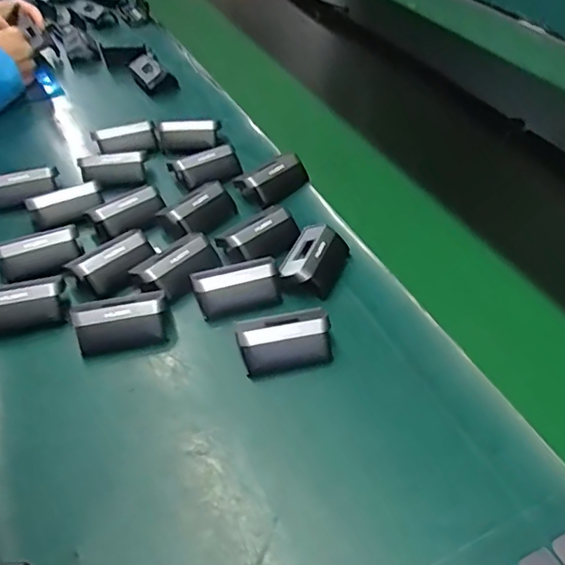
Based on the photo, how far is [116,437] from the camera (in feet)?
1.262

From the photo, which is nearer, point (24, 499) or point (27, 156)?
point (24, 499)

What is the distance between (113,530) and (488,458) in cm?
24.8

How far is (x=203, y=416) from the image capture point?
1.275 feet

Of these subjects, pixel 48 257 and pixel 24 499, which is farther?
pixel 48 257

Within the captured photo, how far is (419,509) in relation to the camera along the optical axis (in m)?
0.324

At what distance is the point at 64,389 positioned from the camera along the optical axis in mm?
428

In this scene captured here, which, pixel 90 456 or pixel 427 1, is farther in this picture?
pixel 427 1

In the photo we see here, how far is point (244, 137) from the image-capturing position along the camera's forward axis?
0.709m

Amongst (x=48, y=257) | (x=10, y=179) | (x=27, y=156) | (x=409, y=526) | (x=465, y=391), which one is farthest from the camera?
(x=27, y=156)

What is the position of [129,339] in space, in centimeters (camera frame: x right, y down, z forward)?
(-12.3, 4.8, 44.4)

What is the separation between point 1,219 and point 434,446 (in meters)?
0.510

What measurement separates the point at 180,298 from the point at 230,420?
0.143 meters

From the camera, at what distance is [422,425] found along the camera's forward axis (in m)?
0.368

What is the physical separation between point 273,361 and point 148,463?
0.382 ft

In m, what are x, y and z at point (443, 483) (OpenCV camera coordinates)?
(0.106, 0.133, 0.335)

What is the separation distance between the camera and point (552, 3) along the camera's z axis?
125.7 cm

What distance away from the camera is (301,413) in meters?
0.386

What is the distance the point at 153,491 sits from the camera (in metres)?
0.347

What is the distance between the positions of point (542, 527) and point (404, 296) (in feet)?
0.722

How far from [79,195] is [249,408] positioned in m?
0.324

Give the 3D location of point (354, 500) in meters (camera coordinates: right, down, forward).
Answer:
(0.046, 0.141, 0.332)

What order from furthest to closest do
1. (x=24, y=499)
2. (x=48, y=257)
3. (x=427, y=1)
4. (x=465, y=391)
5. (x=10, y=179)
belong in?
(x=427, y=1) → (x=10, y=179) → (x=48, y=257) → (x=465, y=391) → (x=24, y=499)
